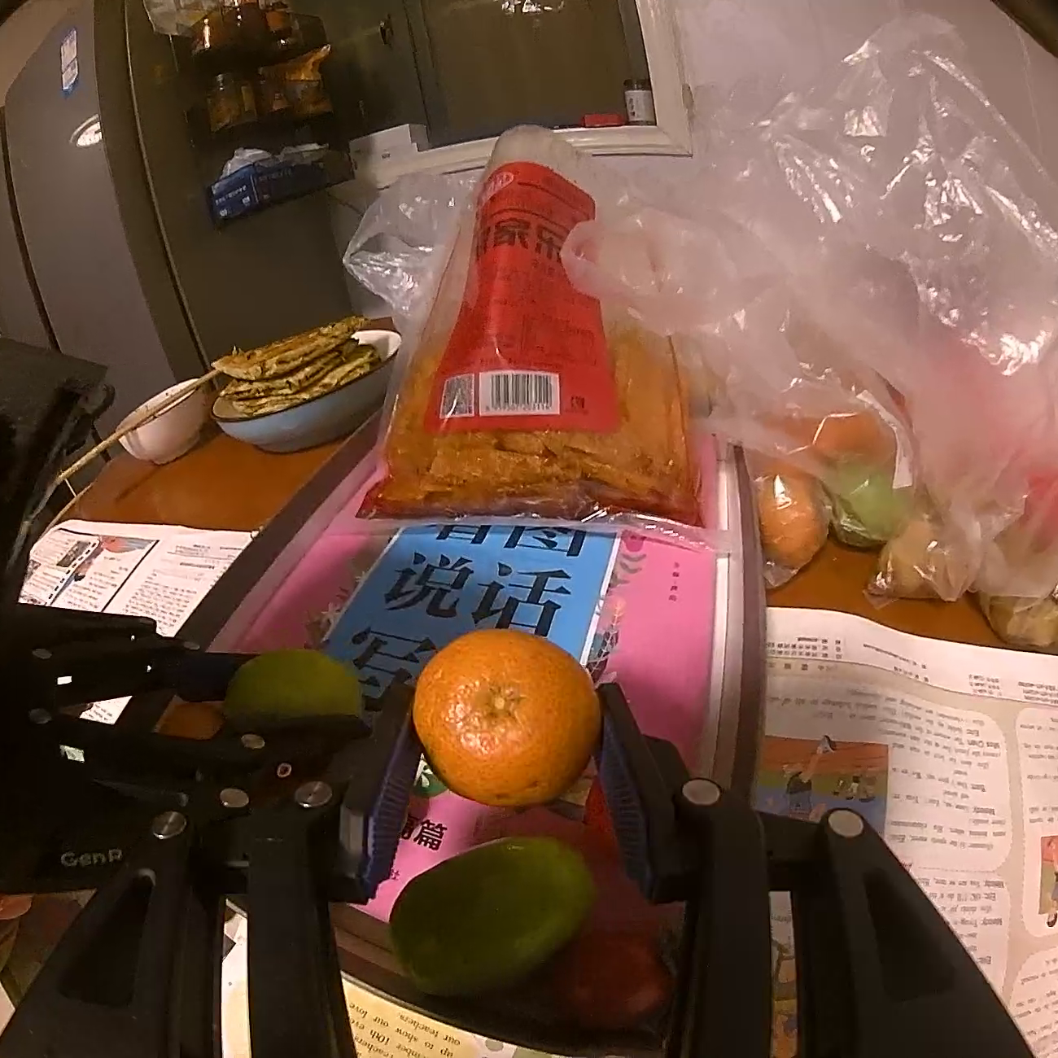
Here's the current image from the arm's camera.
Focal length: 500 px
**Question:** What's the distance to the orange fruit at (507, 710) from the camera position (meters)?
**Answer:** approximately 0.095 meters

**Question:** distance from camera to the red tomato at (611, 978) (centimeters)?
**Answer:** approximately 8.3 centimeters

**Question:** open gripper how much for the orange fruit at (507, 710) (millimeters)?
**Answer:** approximately 40 millimeters

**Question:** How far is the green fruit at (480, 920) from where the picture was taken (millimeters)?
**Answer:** approximately 92 millimeters

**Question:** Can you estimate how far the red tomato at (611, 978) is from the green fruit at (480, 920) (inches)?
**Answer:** approximately 1.3 inches

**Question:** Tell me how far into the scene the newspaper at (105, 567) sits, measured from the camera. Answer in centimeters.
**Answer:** approximately 30.9 centimeters

